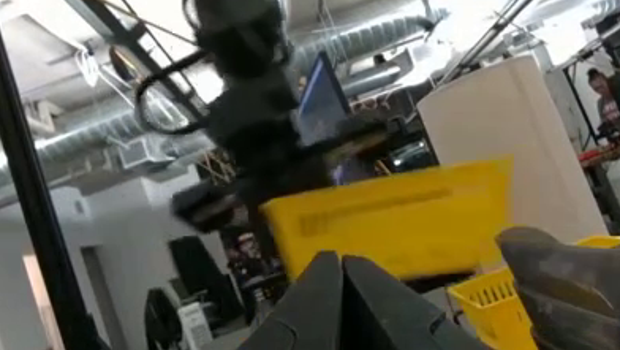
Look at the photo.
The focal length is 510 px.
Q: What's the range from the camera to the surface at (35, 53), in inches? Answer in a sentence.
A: The distance between the lens and the surface at (35, 53) is 126.7 inches.
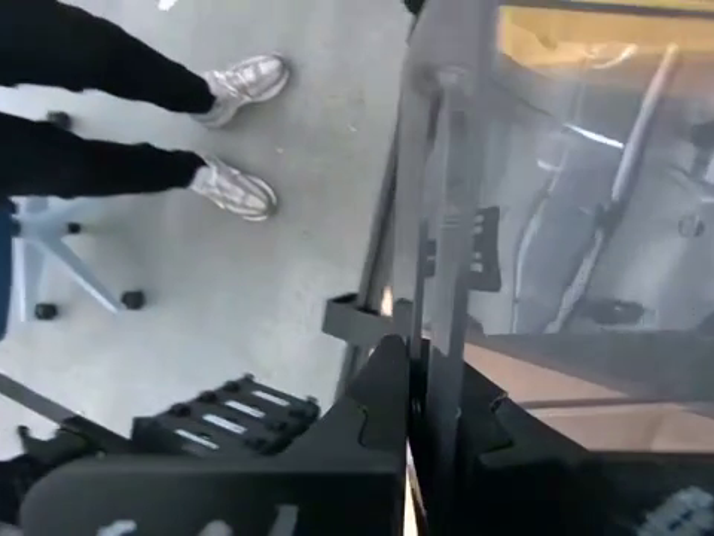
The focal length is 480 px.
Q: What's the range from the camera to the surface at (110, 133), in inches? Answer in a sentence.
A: The distance between the lens and the surface at (110, 133) is 65.2 inches.
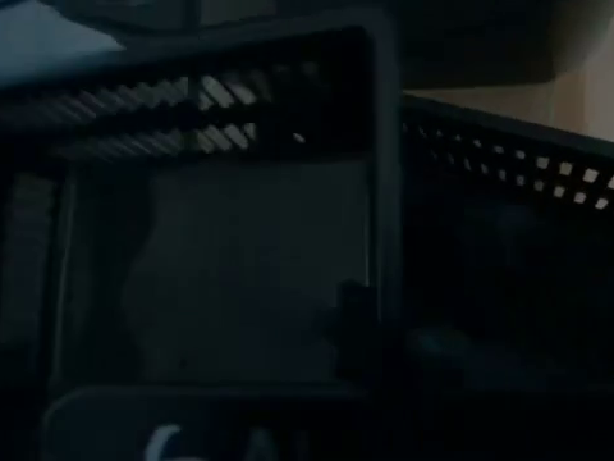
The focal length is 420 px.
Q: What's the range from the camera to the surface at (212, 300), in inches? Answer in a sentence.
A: The distance between the lens and the surface at (212, 300) is 8.7 inches.
